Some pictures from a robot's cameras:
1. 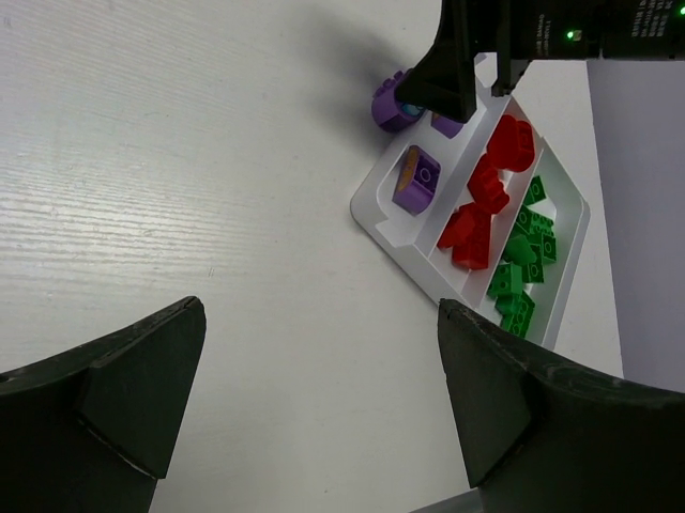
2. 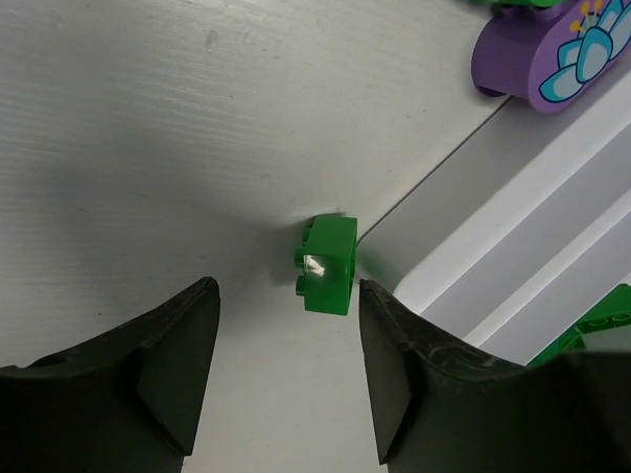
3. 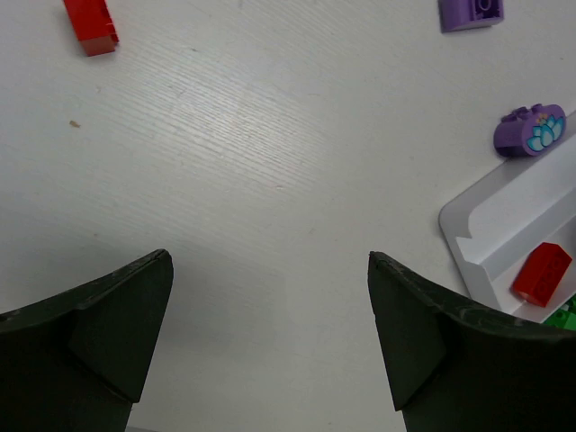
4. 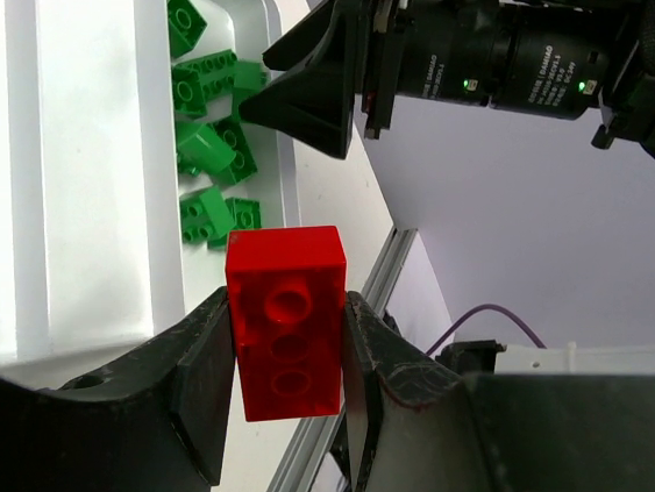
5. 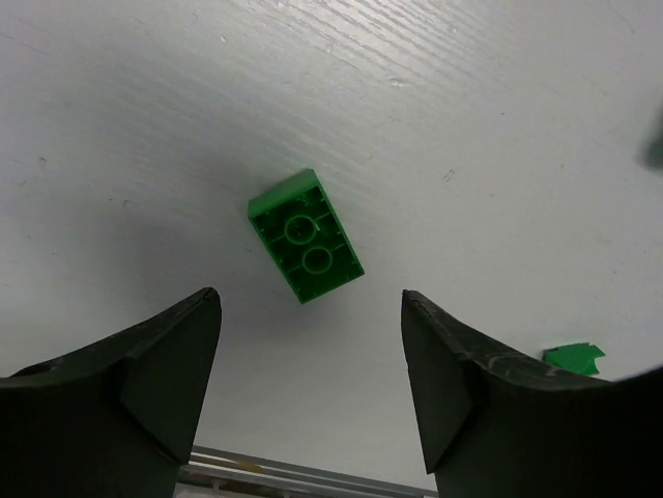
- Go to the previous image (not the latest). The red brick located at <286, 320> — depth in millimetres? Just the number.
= 126
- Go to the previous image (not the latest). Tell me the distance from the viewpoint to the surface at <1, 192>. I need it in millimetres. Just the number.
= 217
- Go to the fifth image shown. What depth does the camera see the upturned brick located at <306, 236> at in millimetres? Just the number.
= 167
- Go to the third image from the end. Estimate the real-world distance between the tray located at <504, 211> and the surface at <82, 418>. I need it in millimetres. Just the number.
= 416
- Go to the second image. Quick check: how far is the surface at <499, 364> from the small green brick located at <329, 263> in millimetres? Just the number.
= 98
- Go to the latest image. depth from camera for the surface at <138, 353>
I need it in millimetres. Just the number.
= 86
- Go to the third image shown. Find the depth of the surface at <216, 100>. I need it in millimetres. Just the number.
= 273
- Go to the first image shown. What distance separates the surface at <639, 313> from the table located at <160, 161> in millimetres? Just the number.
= 751
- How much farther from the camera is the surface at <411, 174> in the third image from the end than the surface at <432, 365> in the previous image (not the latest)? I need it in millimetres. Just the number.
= 253
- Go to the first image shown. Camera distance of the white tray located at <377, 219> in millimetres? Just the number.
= 360
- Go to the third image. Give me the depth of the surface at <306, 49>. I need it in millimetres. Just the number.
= 291
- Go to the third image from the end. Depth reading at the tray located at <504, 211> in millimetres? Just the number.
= 378
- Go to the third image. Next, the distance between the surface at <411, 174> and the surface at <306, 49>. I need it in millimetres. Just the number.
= 151
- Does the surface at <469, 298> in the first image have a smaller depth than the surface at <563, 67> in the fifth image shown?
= nope
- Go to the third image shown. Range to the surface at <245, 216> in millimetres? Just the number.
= 291
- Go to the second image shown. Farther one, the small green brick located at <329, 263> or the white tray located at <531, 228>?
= white tray
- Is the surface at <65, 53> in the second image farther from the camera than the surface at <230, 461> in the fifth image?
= nope
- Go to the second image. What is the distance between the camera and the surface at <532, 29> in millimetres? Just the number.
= 159
